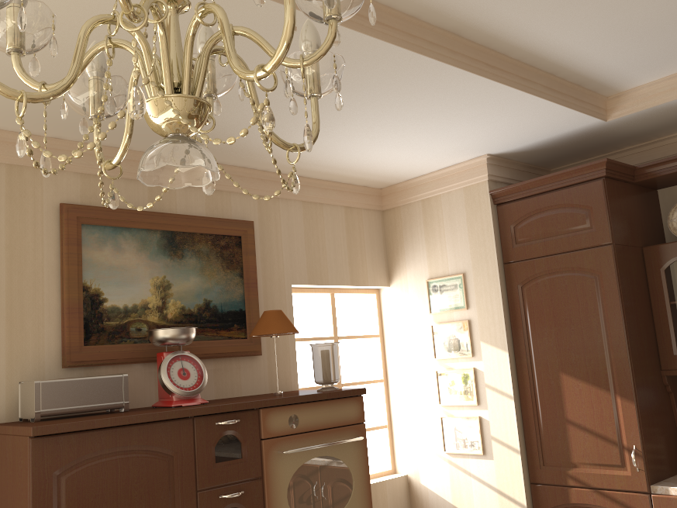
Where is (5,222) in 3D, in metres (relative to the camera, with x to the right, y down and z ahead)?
(-1.33, -0.13, 2.74)

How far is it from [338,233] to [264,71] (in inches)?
128

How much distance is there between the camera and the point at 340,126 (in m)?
3.03

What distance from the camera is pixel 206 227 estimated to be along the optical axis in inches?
131

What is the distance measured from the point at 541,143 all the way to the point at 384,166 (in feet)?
2.70

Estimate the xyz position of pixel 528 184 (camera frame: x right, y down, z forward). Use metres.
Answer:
(0.97, -0.36, 3.52)

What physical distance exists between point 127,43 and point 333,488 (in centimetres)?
252

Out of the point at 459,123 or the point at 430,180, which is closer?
the point at 459,123

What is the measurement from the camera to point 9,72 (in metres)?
2.25

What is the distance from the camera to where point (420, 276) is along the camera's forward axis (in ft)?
13.2

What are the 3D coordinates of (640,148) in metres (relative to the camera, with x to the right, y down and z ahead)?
(1.62, -0.57, 3.71)

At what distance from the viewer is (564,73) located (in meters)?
2.91

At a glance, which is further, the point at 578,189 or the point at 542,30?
the point at 578,189

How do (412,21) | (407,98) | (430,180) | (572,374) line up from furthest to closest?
(430,180), (572,374), (407,98), (412,21)

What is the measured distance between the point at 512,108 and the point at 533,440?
1.65 meters

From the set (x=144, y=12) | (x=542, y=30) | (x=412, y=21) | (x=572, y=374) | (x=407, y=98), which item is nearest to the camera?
(x=144, y=12)

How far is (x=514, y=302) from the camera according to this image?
3580 mm

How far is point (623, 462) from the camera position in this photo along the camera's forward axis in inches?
123

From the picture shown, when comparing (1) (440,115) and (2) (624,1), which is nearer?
(2) (624,1)

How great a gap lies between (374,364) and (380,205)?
3.23 ft

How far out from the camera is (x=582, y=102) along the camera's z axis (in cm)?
311

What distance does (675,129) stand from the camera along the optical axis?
349 cm

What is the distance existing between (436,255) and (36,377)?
2.19 meters
